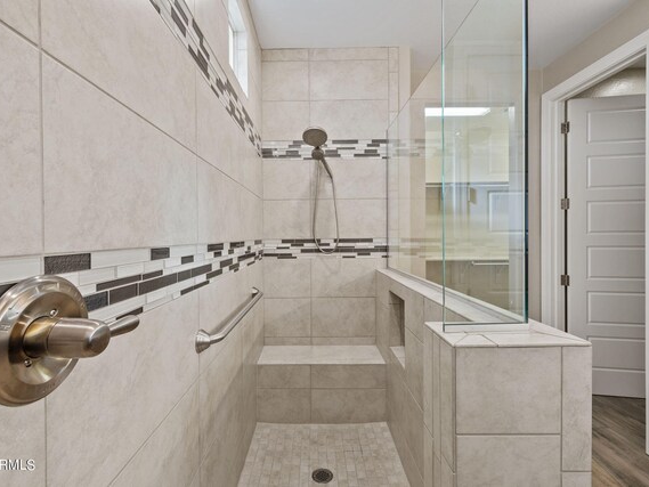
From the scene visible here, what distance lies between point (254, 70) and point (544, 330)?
7.07 ft

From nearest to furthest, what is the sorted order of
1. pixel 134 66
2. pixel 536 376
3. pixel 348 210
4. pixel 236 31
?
pixel 134 66 → pixel 536 376 → pixel 236 31 → pixel 348 210

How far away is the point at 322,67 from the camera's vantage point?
258 cm

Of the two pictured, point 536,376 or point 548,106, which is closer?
point 536,376

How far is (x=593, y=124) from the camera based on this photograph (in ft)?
8.66

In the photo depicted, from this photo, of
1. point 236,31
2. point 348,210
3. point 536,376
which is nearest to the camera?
point 536,376

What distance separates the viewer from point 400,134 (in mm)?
2182

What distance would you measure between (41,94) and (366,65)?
97.8 inches

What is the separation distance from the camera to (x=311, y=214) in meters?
2.60

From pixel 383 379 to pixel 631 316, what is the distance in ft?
6.17

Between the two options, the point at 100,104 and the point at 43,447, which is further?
the point at 100,104

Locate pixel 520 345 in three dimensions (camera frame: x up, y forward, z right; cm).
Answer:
(-26, 93, 50)

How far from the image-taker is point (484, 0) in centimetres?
106

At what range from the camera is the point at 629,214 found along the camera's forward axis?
8.53ft

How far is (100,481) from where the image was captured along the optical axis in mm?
578

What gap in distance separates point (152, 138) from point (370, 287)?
6.70ft

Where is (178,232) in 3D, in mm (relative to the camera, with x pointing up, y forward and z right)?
(30, 929, -379)

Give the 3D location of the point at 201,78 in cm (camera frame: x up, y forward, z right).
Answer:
(52, 112, -38)

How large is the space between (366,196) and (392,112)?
0.63 m

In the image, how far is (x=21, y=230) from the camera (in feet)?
1.38

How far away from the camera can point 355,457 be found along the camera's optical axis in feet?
6.23

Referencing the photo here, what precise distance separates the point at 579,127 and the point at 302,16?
2113 mm

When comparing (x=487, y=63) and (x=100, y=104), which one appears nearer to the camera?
(x=100, y=104)
